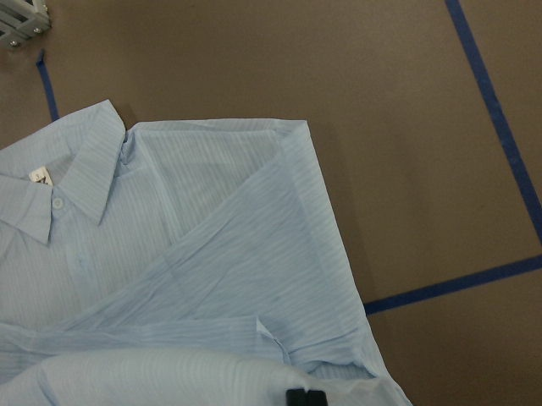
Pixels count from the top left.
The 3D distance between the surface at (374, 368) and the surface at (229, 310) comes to 13 centimetres.
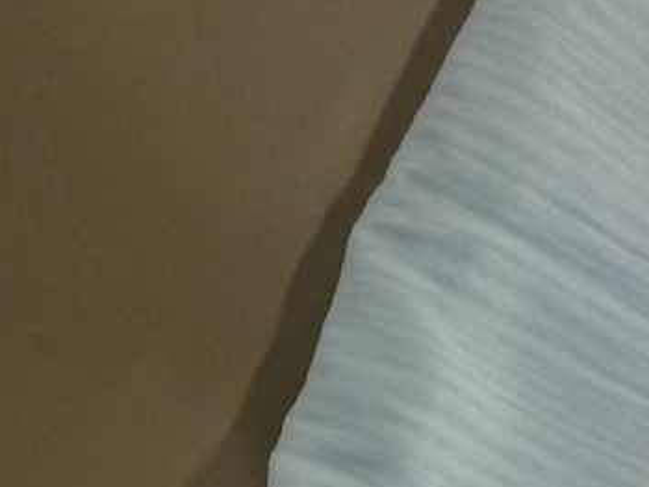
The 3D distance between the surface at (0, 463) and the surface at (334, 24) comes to 12 centimetres.
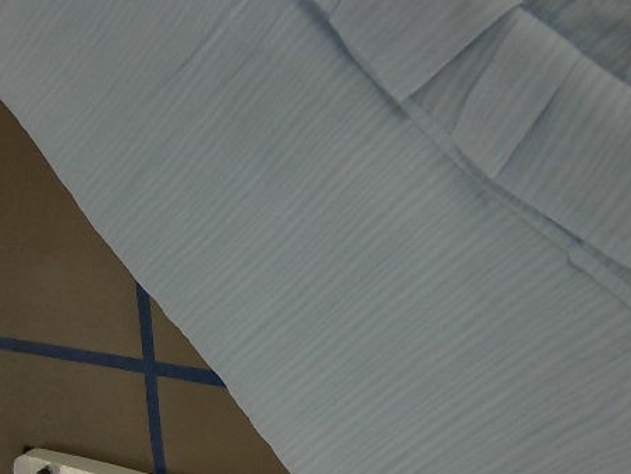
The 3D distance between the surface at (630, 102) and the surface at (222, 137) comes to 20 centimetres.
